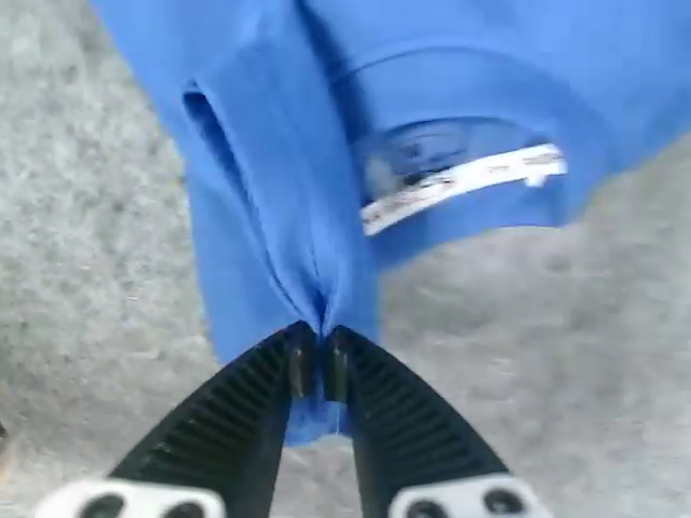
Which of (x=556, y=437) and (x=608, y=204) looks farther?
(x=556, y=437)

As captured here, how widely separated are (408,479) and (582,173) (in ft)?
0.394

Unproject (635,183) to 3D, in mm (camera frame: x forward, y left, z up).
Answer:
(175, -100, 27)

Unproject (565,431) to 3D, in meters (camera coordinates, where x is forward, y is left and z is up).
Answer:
(0.226, -0.097, -0.079)

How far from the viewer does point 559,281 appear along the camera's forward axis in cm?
19.1

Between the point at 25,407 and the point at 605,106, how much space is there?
0.254 metres

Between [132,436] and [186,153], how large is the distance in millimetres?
136

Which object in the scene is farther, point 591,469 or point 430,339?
point 591,469

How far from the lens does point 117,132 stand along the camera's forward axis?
163mm

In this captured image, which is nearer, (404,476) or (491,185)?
(404,476)

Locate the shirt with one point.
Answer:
[293, 216]

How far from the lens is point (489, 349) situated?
0.671 ft

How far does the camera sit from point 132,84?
15.6 centimetres

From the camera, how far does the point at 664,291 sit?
19.4cm

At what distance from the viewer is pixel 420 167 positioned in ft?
0.528

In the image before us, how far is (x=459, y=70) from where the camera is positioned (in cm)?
14.5

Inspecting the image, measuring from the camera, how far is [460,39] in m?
0.142

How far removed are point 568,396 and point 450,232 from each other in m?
0.100
